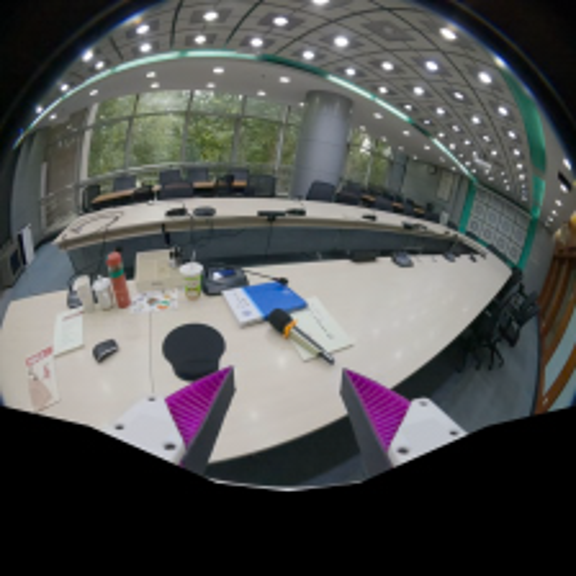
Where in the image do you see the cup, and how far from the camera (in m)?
(189,279), 0.787 m
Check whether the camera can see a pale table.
yes
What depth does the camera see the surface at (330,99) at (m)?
3.152 m or so.
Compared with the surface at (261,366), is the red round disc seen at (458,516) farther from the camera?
I can't spot any red round disc.
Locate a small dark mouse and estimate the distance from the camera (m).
(106,351), 0.514 m
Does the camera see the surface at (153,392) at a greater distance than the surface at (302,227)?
no
